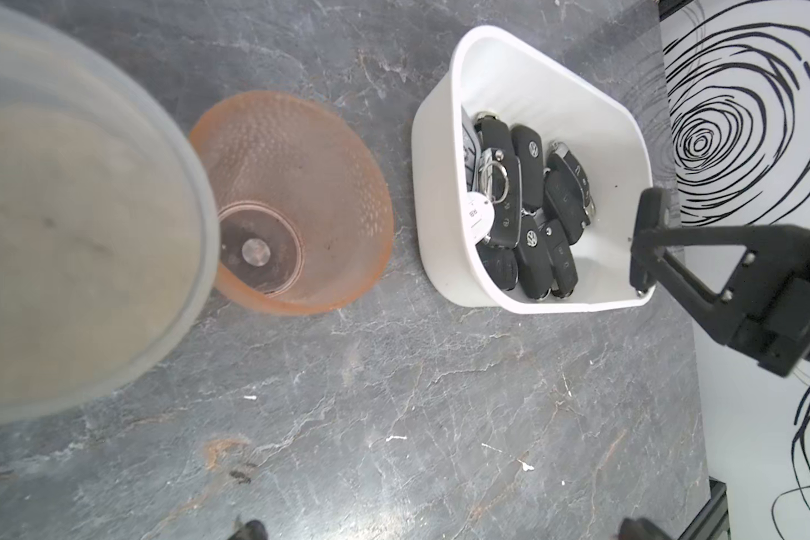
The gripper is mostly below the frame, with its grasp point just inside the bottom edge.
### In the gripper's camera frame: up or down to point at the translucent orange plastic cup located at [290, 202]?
Up

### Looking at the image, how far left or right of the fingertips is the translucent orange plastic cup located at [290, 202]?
Left by 7.9cm

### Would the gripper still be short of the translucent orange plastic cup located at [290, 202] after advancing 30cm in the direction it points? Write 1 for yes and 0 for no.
0

